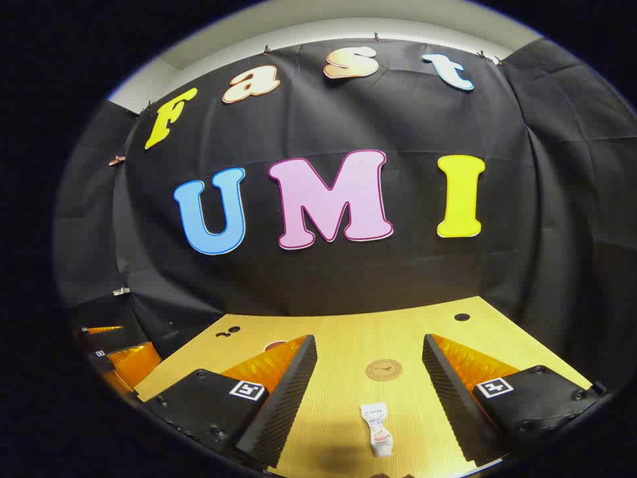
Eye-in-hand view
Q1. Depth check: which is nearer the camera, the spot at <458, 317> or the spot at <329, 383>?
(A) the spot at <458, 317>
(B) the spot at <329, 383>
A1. (B)

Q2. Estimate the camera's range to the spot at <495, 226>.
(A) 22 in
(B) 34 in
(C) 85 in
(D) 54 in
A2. (A)

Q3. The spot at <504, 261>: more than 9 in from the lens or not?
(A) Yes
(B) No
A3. (A)

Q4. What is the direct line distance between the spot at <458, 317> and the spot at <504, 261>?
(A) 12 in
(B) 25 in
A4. (A)

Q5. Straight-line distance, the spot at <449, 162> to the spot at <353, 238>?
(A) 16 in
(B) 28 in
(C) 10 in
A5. (A)

